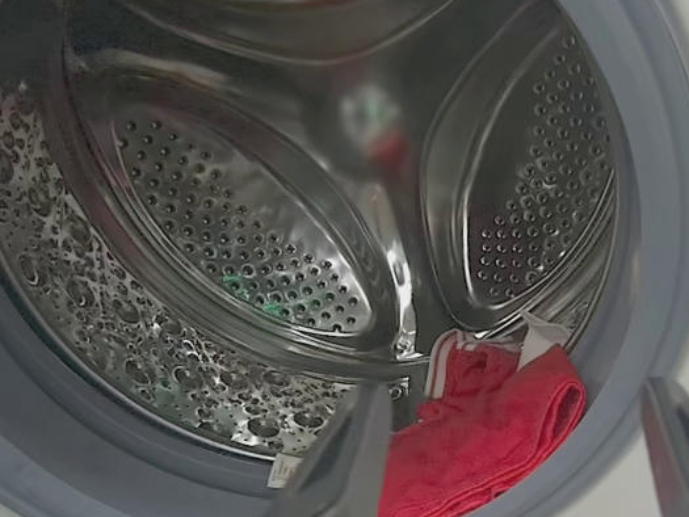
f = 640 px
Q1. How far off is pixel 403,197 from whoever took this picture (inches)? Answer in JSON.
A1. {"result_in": 24.0}

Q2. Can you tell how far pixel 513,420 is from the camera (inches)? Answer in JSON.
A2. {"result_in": 9.9}

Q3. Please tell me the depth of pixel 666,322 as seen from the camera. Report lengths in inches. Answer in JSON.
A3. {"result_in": 8.4}

